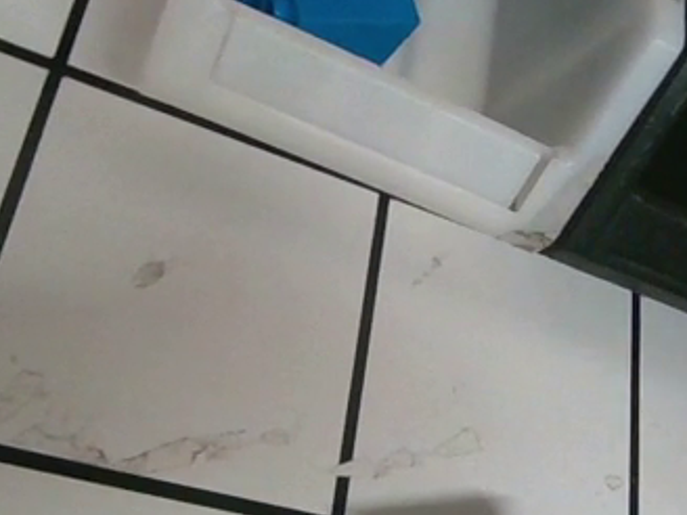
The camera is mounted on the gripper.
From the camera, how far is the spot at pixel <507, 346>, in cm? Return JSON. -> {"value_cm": 25.5}
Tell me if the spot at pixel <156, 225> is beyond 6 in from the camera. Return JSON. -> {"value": true}
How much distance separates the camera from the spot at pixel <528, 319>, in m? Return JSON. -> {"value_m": 0.262}
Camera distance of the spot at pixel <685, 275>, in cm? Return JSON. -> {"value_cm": 24.9}
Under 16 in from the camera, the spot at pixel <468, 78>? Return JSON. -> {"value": true}
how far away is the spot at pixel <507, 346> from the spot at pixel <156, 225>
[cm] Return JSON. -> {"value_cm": 11.3}
